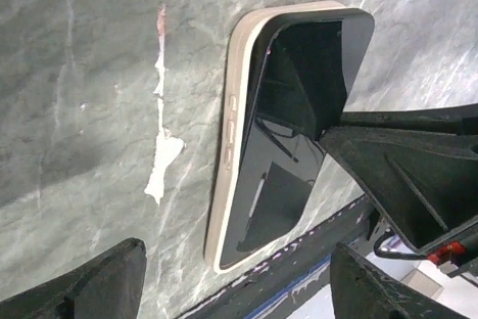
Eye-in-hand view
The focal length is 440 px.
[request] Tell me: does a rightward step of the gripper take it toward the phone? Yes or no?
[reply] yes
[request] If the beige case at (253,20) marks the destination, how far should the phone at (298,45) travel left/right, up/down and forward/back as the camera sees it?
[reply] left by 1.9 cm / up by 0.6 cm / back by 1.1 cm
